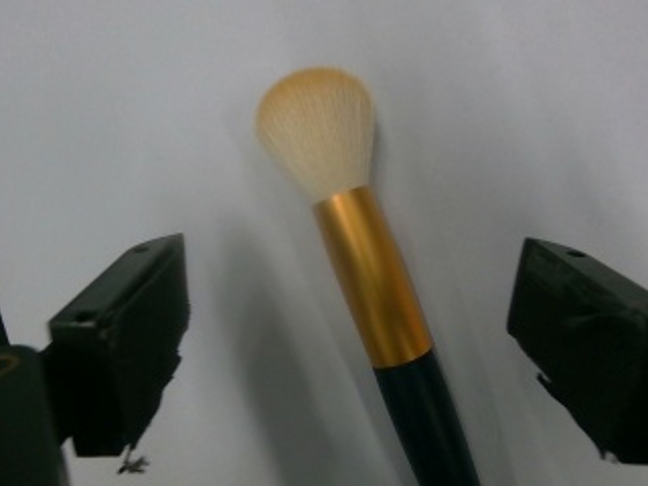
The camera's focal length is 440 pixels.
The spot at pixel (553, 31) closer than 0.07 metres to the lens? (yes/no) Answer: no
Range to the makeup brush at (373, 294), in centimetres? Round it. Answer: ~11 centimetres
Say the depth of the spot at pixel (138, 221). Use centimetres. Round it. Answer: ~13 centimetres
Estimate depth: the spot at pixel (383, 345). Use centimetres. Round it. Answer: ~11 centimetres
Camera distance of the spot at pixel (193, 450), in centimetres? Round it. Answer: ~12 centimetres
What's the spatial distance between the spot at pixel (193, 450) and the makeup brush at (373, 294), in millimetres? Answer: ~69 millimetres
